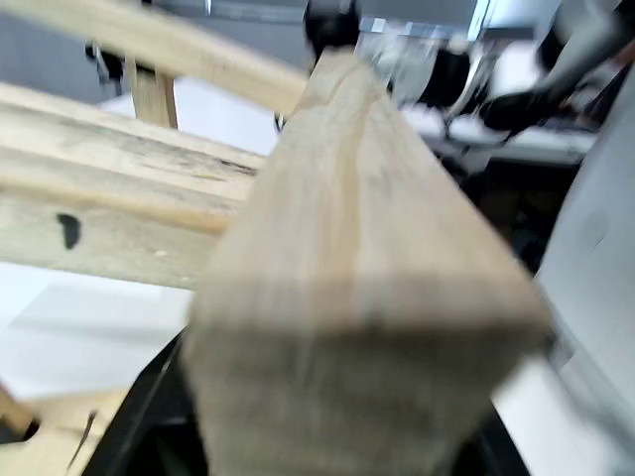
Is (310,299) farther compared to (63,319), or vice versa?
(63,319)

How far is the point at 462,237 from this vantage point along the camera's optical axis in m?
0.053

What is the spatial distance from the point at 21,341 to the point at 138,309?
69 mm

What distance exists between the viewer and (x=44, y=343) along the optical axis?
0.638ft

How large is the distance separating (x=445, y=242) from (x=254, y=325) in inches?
1.36

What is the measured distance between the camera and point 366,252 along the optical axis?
1.90 inches

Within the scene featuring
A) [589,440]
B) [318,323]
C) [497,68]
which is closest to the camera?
[318,323]

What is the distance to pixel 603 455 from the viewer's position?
166 millimetres

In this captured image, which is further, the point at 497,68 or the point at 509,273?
the point at 497,68

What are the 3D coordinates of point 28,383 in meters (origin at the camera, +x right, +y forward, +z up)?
(-0.168, 0.172, -0.071)

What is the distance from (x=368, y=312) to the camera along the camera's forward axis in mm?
41

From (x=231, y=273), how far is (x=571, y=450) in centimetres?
22.4

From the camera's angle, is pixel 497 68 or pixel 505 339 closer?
pixel 505 339

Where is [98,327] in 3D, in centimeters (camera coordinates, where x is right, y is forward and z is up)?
(-15.0, 20.8, -4.7)

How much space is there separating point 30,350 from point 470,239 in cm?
25.7

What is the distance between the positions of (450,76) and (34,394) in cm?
42.9

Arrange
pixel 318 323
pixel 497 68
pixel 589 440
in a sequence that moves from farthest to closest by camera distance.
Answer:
pixel 497 68 → pixel 589 440 → pixel 318 323

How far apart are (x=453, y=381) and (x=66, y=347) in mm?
238

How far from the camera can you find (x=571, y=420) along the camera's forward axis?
0.181m

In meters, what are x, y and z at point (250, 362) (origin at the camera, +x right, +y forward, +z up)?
(-0.010, 0.043, -0.015)

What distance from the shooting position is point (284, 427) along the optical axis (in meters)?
0.046

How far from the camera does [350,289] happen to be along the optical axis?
0.043m

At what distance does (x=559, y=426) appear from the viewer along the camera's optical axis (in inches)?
7.00
